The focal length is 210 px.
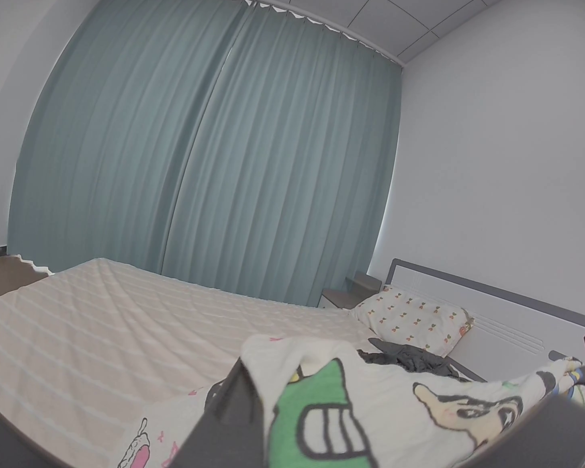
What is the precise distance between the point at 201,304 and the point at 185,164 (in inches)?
37.88

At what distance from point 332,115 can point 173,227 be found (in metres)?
1.522

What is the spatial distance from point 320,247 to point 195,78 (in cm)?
163.3

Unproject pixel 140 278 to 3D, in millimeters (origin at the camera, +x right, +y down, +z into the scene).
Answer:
(-787, 234, 898)

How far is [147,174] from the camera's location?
1207 mm

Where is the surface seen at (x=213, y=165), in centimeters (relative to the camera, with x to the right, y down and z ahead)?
(-54.2, -48.2, 134.7)

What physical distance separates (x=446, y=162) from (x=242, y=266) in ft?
5.390

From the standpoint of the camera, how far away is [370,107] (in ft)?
5.552

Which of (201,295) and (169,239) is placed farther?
(169,239)

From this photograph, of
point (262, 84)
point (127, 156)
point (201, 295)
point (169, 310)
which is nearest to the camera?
point (169, 310)

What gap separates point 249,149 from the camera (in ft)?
4.630

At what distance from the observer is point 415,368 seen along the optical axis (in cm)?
73.5

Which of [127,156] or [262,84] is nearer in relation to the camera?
[127,156]

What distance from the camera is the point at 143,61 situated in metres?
1.083

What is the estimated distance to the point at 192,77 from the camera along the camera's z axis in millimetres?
1223

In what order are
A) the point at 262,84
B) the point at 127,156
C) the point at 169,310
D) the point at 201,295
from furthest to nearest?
the point at 262,84 → the point at 127,156 → the point at 201,295 → the point at 169,310

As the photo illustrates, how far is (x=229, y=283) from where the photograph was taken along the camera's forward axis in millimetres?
1450

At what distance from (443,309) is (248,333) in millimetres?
1002

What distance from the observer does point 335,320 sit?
1.166 m

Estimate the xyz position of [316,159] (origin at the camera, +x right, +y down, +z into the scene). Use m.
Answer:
(0.188, -0.575, 1.560)

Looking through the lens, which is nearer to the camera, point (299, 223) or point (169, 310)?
point (169, 310)

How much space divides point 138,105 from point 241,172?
959 millimetres

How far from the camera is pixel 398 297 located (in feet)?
4.148
